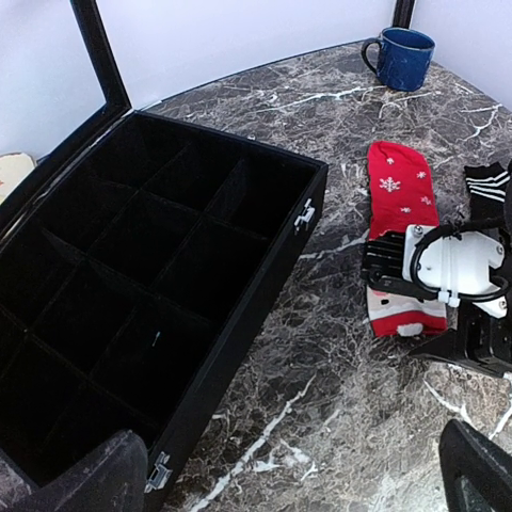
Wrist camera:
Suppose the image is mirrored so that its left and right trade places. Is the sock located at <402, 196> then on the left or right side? Left
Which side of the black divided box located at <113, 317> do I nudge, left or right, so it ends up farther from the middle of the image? Right
